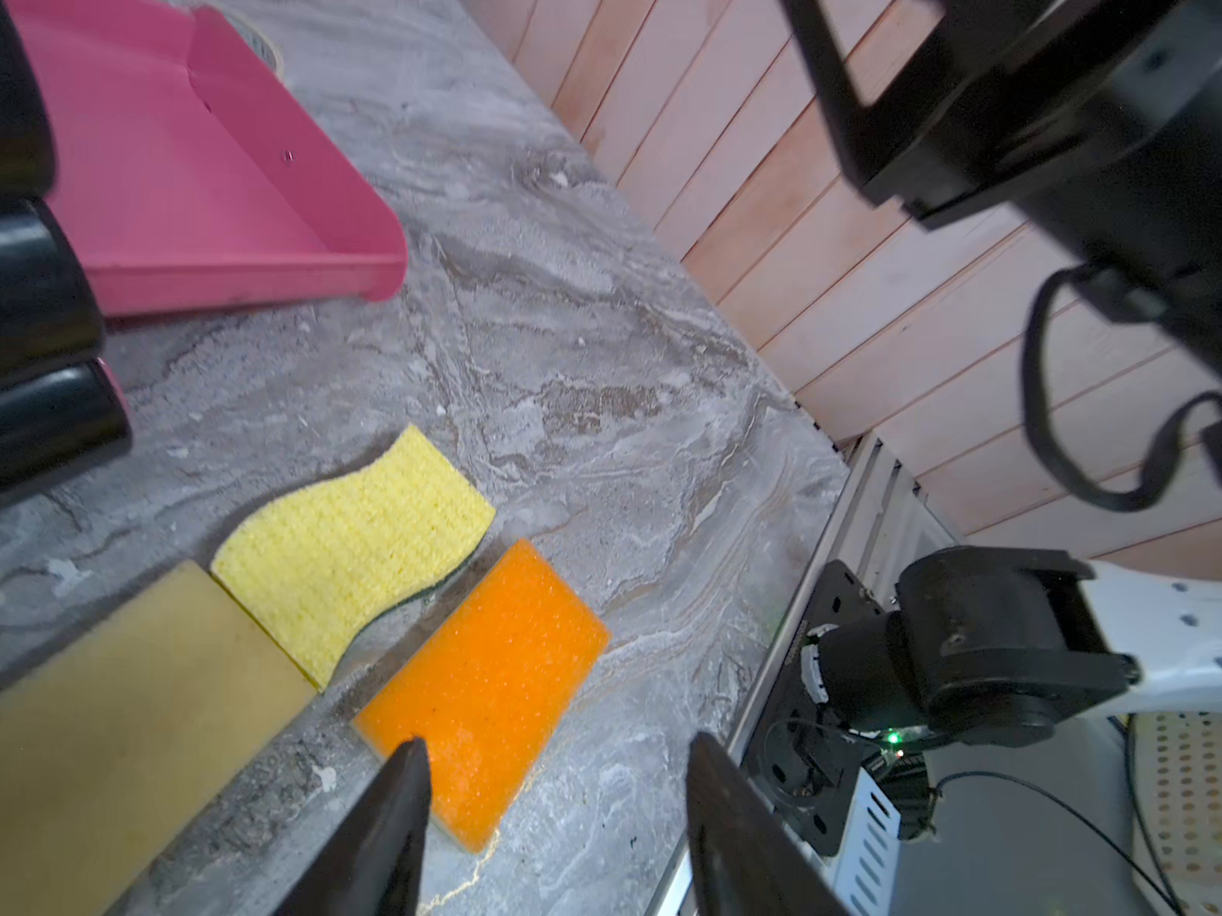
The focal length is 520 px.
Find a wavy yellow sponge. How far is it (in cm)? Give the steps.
Location: (350, 543)
Edges: (304, 487), (405, 599)
Apparent span = sqrt((405 - 304)**2 + (599 - 487)**2) = 151 px
Actual span ~ 6.4 cm
Depth = focal length * actual span / apparent span = 520 * 6.4 / 151 = 22.0 cm
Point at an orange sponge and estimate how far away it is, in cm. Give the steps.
Location: (486, 680)
Edges: (432, 636), (548, 741)
Apparent span = sqrt((548 - 432)**2 + (741 - 636)**2) = 156 px
Actual span ~ 6.8 cm
Depth = focal length * actual span / apparent span = 520 * 6.8 / 156 = 22.7 cm
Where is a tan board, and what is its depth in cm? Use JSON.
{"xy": [52, 711], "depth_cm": 16.4}
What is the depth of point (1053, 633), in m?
0.25
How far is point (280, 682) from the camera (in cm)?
19.5
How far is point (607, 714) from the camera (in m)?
0.27
